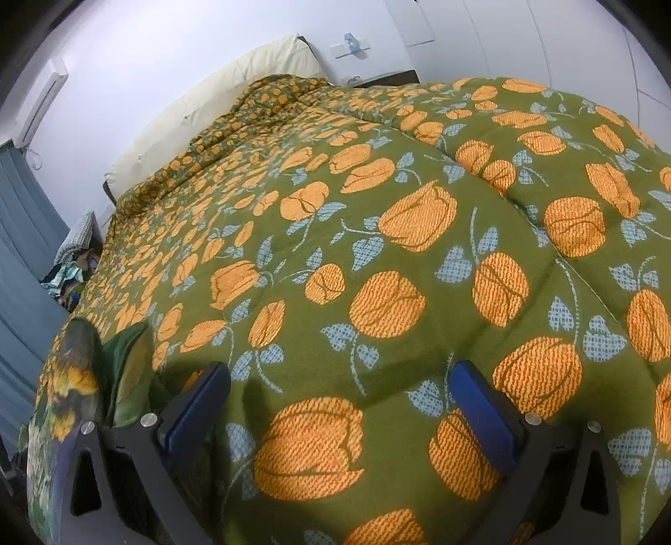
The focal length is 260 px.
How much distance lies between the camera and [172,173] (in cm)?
93.0

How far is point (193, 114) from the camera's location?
3.543 feet

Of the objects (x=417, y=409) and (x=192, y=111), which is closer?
(x=417, y=409)

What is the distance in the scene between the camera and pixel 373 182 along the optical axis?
192mm

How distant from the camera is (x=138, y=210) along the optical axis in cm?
104.7

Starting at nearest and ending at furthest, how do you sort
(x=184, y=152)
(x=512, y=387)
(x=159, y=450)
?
(x=159, y=450) → (x=512, y=387) → (x=184, y=152)

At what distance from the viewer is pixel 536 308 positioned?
0.267ft

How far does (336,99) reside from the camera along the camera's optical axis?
27.04 inches

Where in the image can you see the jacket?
(76, 377)

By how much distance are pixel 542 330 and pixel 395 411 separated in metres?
0.06

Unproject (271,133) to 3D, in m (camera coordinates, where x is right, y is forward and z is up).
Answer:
(-0.228, 0.743, 0.521)

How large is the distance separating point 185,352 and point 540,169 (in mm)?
271

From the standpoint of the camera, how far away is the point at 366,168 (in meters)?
0.21

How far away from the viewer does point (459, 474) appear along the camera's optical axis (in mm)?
63

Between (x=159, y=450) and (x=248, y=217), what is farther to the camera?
(x=248, y=217)

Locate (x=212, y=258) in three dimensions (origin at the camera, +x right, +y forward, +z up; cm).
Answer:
(-13.1, 24.5, 3.1)

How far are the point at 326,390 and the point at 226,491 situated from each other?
7.2 centimetres

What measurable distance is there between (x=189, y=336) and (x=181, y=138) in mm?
1553
